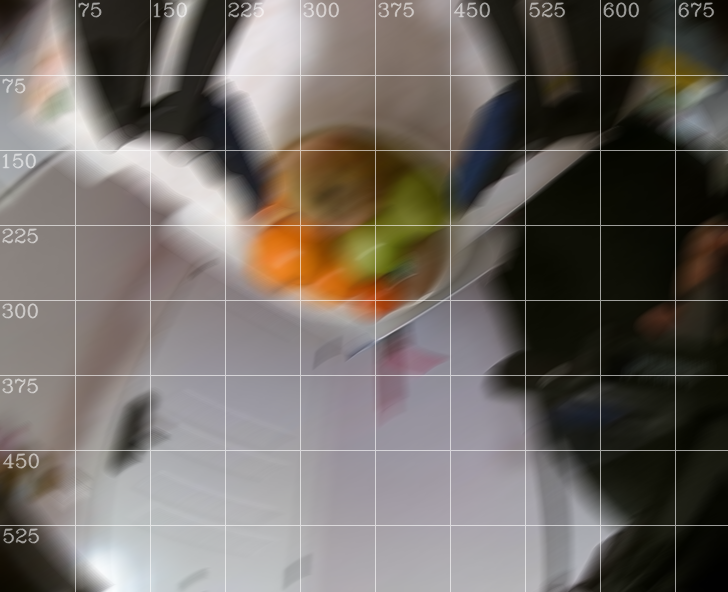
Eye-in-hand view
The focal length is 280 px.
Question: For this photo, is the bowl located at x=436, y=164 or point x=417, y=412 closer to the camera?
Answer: The bowl located at x=436, y=164.

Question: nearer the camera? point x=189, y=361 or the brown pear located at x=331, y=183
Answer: The brown pear located at x=331, y=183.

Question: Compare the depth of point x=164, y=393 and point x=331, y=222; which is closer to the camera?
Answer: Point x=331, y=222.

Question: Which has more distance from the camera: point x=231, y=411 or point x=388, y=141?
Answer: Point x=231, y=411.

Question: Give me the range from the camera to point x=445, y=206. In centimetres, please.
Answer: Approx. 19 centimetres.

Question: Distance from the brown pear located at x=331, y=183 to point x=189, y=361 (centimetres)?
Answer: Approx. 102 centimetres.

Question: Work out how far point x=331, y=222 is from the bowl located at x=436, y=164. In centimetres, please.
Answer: Approx. 8 centimetres.

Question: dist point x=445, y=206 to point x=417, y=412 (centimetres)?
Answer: Approx. 75 centimetres.

